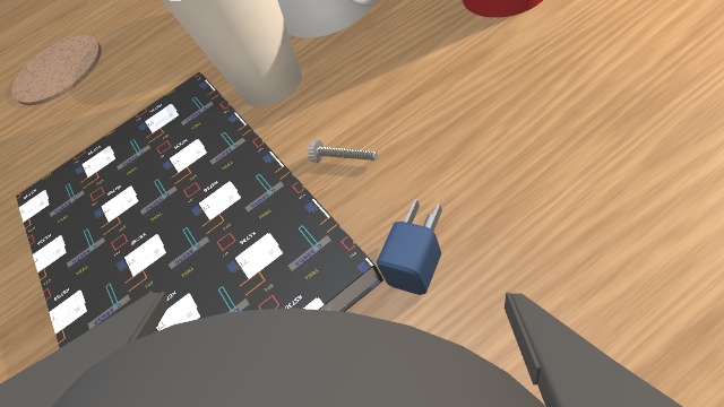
Q: Within 40 mm, is the end effector aimed at the cup at (243, 45)? Format: JSON
A: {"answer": false}
Q: State whether the book appears left or right of the gripper. Format: JSON
A: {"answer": "left"}
Q: Which of the plug or the bolt is nearest the gripper's fingertips? Format: JSON
A: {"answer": "plug"}
Q: How far is the book beyond where the jaws currently end, along the gripper axis? Report lengths in mm. Format: JSON
A: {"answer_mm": 167}
